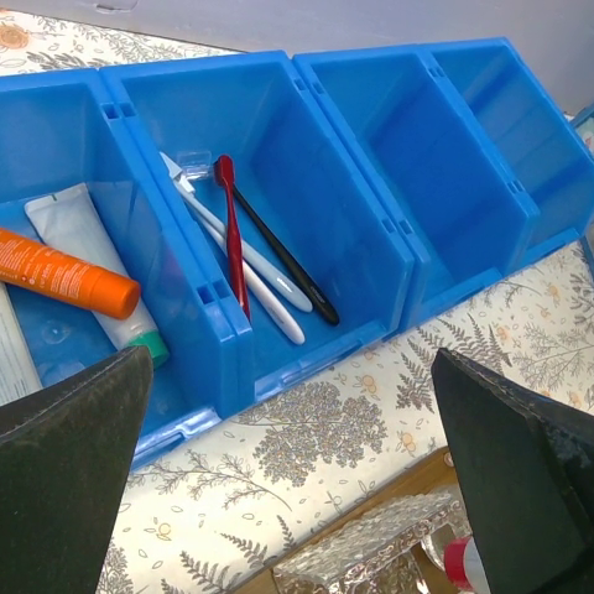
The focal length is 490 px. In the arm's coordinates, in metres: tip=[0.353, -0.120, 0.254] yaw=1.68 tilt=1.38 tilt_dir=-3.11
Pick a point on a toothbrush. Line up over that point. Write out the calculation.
Toothbrush: at (280, 316)
Where the gripper would land: (163, 470)
Gap right in the picture: about 0.076 m
Gap up in the picture: about 0.124 m
Picture right, in the arm's axes = (cos(yaw), sin(yaw)) = (cos(1.68), sin(1.68)) = (-0.109, 0.994)
Picture up, in the arm's axes = (-sin(yaw), cos(yaw)) = (-0.994, -0.109)
Move = gap right * picture right + gap up * picture up = 0.076 * (-0.109, 0.994) + 0.124 * (-0.994, -0.109) = (-0.132, 0.062) m
New position = tip + move = (0.353, -0.120) + (-0.132, 0.062) = (0.221, -0.058) m
Length of the move = sqrt((-0.132)^2 + 0.062^2) = 0.146 m
Lined up before moving (within 0.02 m)? 0.146 >= 0.02, so no
